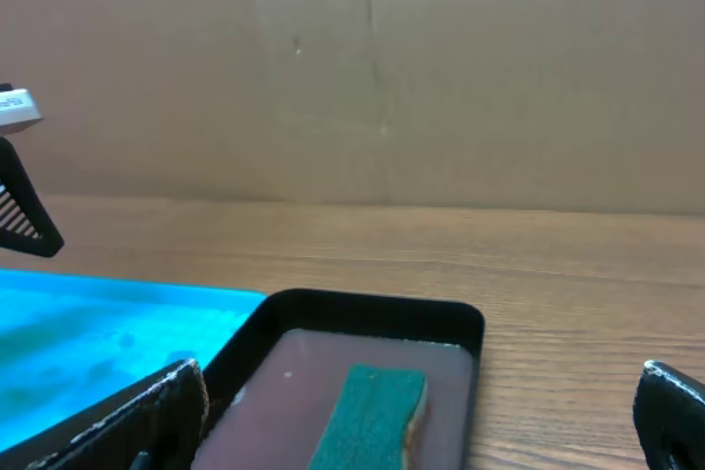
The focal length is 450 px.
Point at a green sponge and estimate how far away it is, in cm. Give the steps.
Location: (380, 408)
Edges: (333, 412), (412, 433)
Size in the image = √((412 − 333)² + (433 − 412)²) = 82 px
Real size ≈ 5.1 cm
Depth = focal length × real size / size in the image = 450 × 5.1 / 82 = 28.0 cm
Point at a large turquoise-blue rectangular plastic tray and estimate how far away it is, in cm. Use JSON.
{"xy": [79, 332], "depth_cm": 40.8}
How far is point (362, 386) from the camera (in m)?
0.297
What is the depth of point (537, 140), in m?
0.573
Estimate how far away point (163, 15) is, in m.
0.598
